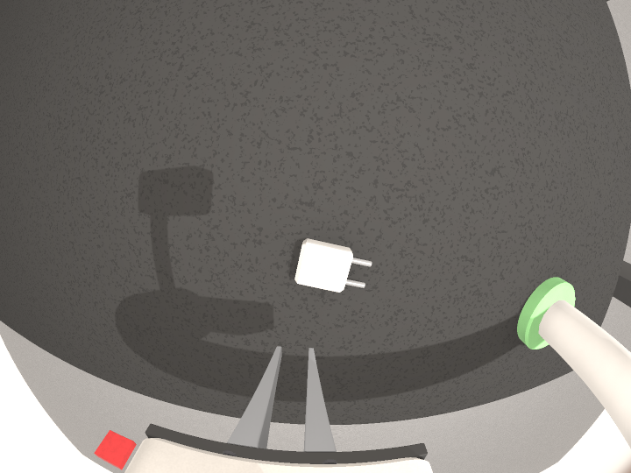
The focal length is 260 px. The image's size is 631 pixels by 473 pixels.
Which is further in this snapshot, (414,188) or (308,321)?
(308,321)

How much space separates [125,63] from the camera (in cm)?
16.6

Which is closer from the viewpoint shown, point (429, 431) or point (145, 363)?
point (145, 363)

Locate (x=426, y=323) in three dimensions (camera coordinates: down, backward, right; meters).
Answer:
(0.083, -0.223, 0.106)

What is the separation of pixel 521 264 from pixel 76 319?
56.0 cm

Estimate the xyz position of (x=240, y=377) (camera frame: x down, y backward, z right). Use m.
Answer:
(0.154, -0.248, -0.082)

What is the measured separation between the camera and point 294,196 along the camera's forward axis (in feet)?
0.647

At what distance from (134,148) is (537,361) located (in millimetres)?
545

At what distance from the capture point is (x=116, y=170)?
19.4 centimetres

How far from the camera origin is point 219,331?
0.763 feet

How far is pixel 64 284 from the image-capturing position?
0.766 ft

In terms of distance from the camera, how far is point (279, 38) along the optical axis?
0.164 metres

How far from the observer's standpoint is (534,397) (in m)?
1.212

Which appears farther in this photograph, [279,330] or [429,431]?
[429,431]

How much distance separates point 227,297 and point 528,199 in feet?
0.983

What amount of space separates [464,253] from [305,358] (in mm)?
179

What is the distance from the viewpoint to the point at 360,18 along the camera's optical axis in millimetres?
157
